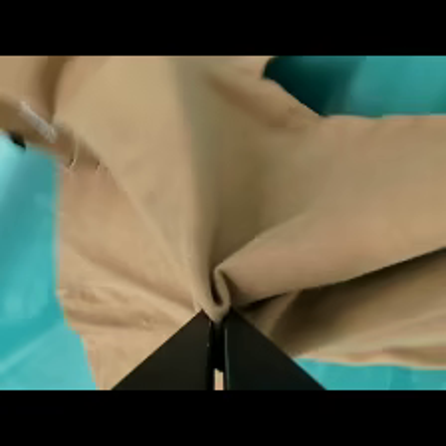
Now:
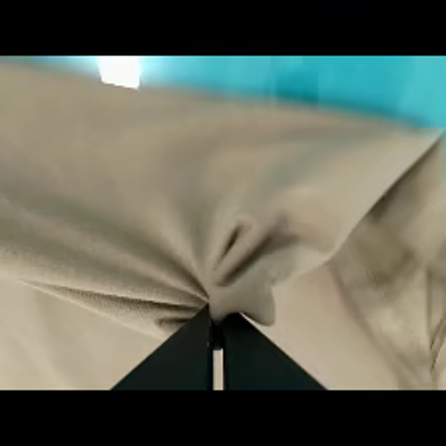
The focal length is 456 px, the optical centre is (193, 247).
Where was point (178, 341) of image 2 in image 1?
on the gripper
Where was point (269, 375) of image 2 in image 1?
on the gripper
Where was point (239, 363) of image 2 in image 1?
on the gripper
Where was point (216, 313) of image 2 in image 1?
on the gripper
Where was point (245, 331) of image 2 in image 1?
on the gripper
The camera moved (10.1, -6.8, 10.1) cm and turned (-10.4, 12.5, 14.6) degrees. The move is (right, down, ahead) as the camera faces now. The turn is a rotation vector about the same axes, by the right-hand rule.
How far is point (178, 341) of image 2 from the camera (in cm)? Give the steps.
In image 1: it moves with the camera, so can't triangulate
Depth by eye ≈ 13.3 cm
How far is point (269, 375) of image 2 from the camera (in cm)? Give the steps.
In image 1: it moves with the camera, so can't triangulate
Depth by eye ≈ 11.2 cm
